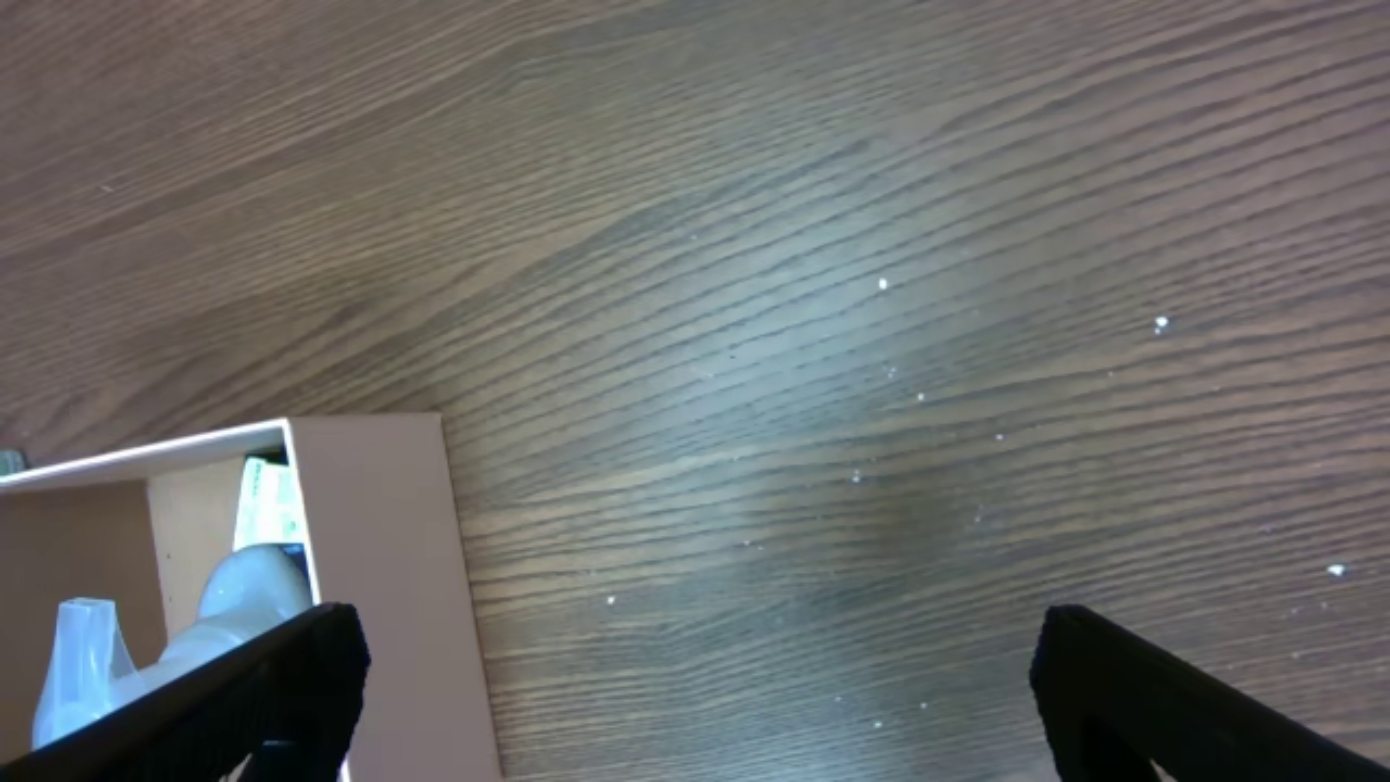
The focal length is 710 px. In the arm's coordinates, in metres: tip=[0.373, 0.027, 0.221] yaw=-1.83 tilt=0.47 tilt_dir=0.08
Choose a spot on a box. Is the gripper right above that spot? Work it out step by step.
Box: pixel (118, 520)
Going straight down, the gripper lands at: (774, 474)
Gap right in the image ~ -0.342 m
Gap up in the image ~ -0.034 m
Image right, in the arm's axes = (cos(yaw), sin(yaw)) = (cos(-1.83), sin(-1.83)) = (-0.256, -0.967)
Image up, in the arm's axes = (-sin(yaw), cos(yaw)) = (0.967, -0.256)
Move = gap right * image right + gap up * image up = -0.342 * (-0.256, -0.967) + (-0.034) * (0.967, -0.256) = (0.055, 0.339) m
Target = tip + move = (0.373, 0.027) + (0.055, 0.339) = (0.428, 0.366) m
Length of the move = sqrt(0.055**2 + 0.339**2) = 0.343 m
Lined up (within 0.02 m)? 0.343 >= 0.02, so no
